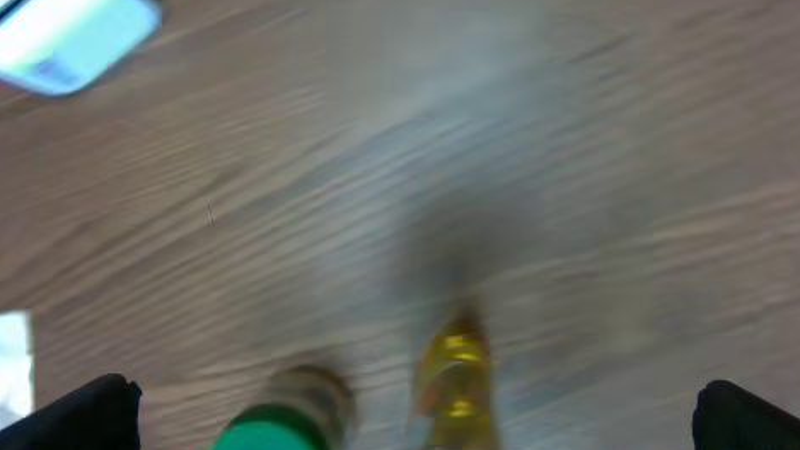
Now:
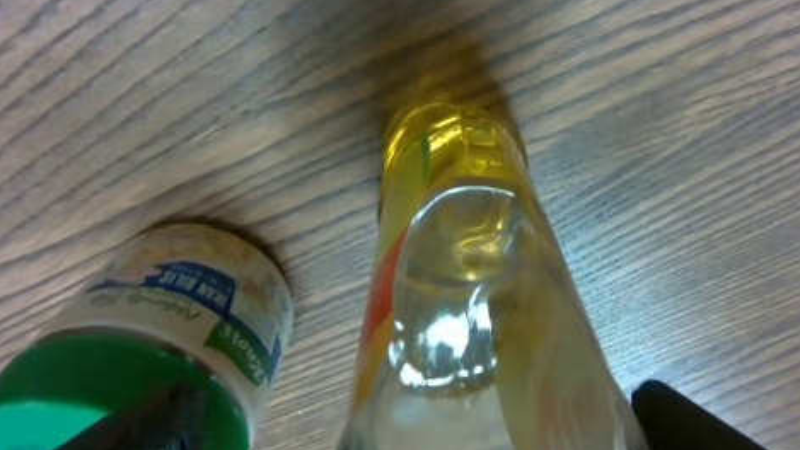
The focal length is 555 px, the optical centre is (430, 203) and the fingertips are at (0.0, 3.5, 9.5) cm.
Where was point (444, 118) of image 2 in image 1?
[453, 336]
